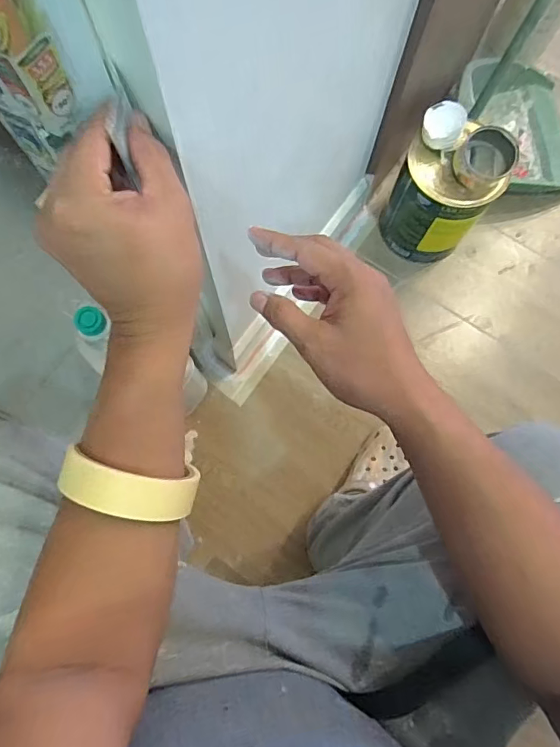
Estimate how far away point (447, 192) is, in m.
0.764
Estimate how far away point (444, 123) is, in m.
0.732
